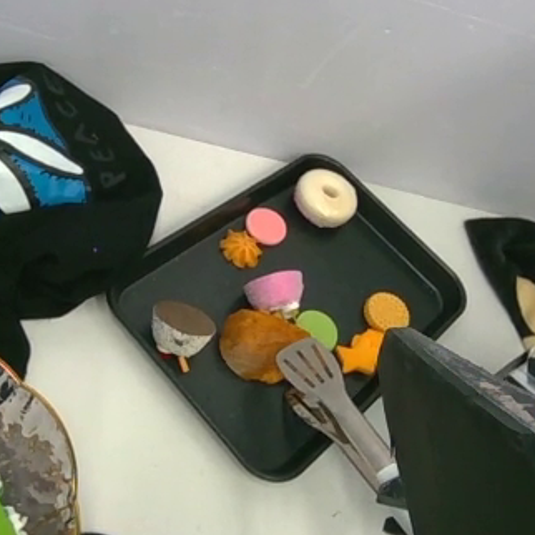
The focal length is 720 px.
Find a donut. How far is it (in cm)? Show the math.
Pixel: (324, 195)
Opposite edges: (294, 198), (356, 198)
Apparent span = 356 - 294 = 62 px
Actual span ~ 6.7 cm
Distance from the camera = focal length * actual span / apparent span = 720 * 6.7 / 62 = 77.8 cm
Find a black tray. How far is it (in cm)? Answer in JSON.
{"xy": [364, 260], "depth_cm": 77.6}
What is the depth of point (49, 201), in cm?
62.7
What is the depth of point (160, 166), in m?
0.762
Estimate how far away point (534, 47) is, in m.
0.678
